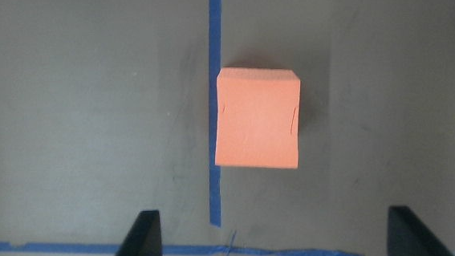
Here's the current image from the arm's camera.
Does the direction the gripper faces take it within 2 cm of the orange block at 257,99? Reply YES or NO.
NO

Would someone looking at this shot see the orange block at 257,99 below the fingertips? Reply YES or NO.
NO

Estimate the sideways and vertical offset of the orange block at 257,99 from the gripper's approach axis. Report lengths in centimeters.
0.4 cm left, then 3.6 cm up

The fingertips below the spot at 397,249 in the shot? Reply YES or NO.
NO

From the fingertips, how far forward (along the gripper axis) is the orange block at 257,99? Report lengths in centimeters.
about 10.0 cm

